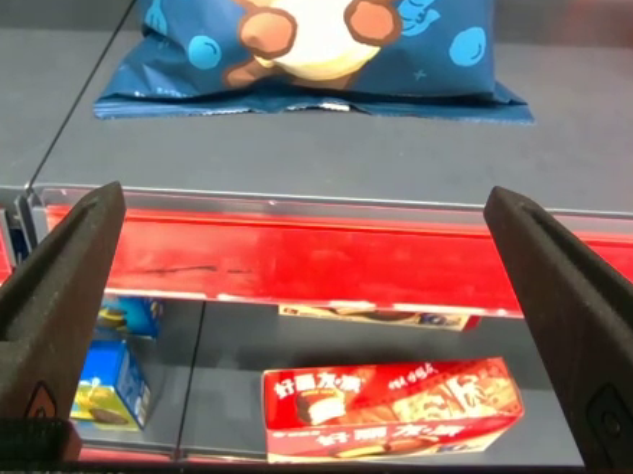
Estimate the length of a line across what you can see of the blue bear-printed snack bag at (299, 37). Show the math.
Real span ≈ 15.5 cm
Opposite edges: (144, 37), (490, 37)
Span in the image = 490 - 144 = 346 px
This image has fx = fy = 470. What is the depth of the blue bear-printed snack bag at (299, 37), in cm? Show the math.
Distance = focal length · real span / span in the image = 470 · 15.5 / 346 = 21.1 cm
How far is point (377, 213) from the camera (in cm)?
19.6
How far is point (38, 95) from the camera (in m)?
0.25
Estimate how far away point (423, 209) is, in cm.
19.3
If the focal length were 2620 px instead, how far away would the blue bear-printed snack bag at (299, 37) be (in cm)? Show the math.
Distance = focal length · real span / span in the image = 2620 · 15.5 / 346 = 117.4 cm
